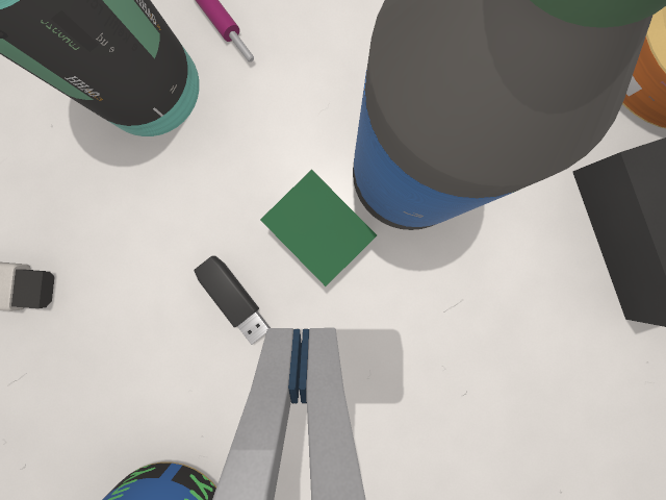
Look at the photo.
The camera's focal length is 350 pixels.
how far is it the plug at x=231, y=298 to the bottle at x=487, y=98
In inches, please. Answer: About 5.8 inches
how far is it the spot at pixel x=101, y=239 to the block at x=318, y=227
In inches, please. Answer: About 4.7 inches
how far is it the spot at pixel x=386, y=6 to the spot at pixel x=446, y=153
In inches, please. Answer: About 1.5 inches
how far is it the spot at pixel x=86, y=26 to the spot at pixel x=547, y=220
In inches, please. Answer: About 8.4 inches
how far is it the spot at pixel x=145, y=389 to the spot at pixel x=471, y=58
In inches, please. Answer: About 8.0 inches
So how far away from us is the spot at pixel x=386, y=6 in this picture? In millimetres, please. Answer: About 82 millimetres
